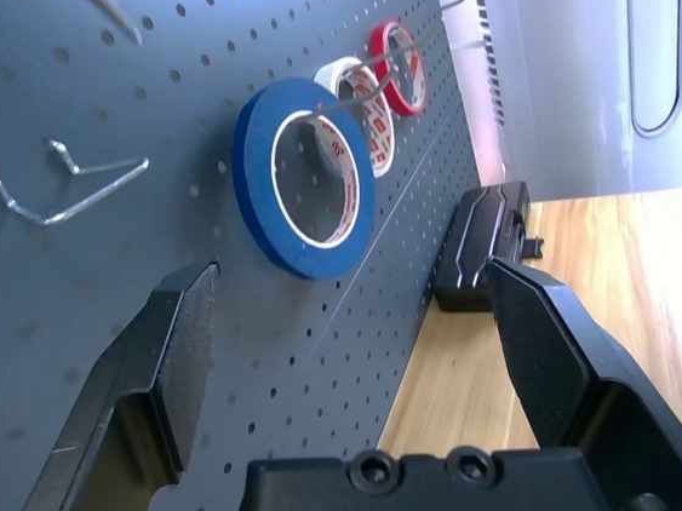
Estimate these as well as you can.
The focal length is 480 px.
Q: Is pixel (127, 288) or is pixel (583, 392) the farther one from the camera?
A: Pixel (127, 288).
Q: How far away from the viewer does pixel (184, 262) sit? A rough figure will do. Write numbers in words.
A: Twenty-two centimetres.
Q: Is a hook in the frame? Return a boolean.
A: True
